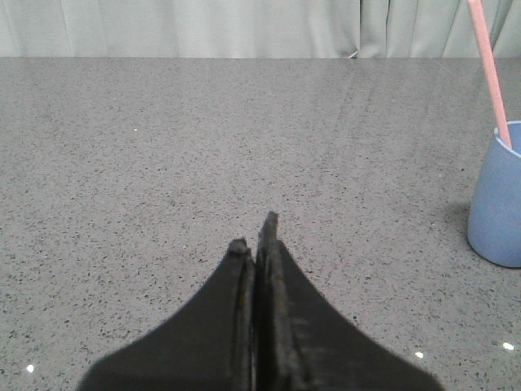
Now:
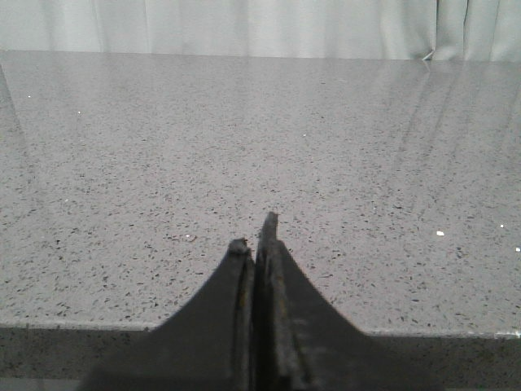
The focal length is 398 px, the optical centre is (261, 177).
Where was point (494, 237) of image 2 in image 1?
[384, 301]
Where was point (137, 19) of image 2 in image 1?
[55, 22]
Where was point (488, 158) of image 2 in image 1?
[391, 199]
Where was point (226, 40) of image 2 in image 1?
[154, 41]
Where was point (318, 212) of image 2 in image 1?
hidden
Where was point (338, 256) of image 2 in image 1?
hidden
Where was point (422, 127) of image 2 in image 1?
[339, 160]
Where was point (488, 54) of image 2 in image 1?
[408, 51]
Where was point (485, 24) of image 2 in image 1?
[405, 23]
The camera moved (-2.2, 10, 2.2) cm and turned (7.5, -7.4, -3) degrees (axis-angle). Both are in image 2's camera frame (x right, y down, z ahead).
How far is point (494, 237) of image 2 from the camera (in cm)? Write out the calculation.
In image 1: (384, 301)
Lens distortion: small
Corrected for the turn = (384, 301) rotated by (-7.5, 7.4, 3) degrees = (443, 378)
Parallax in y = 378 − 237 = 141 px
Pixels from centre = 378 − 177 = 201 px
Depth = (focal length × move down − pixels from centre × move ahead) ÷ parallax = (398 × 10 − 201 × 2.2) ÷ 141 = (3980 − 442.2) ÷ 141 = 3537.8 ÷ 141 = 25.1 cm
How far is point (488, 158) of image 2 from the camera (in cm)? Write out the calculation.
In image 1: (391, 199)
Lens distortion: small
Corrected for the turn = (391, 199) rotated by (-7.5, 7.4, 3) degrees = (451, 263)
Parallax in y = 263 − 158 = 105 px
Pixels from centre = 263 − 177 = 86 px
Depth = (focal length × move down − pixels from centre × move ahead) ÷ parallax = (398 × 10 − 86 × 2.2) ÷ 105 = (3980 − 189.2) ÷ 105 = 3790.8 ÷ 105 = 36.1 cm
